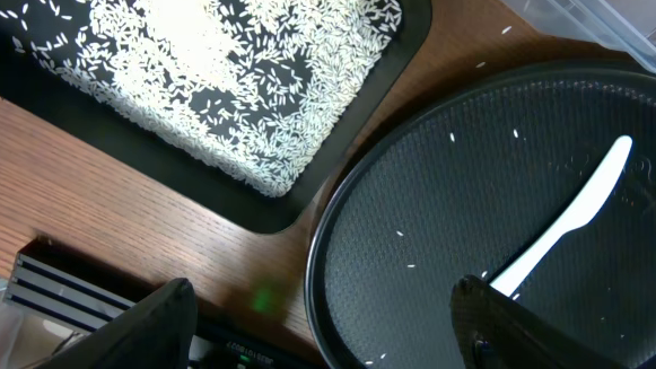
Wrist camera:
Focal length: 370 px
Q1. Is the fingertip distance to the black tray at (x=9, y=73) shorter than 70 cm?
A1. yes

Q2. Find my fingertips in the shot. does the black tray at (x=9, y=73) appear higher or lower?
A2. higher

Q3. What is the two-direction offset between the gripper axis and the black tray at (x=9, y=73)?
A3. 20.8 cm to the left / 2.1 cm up

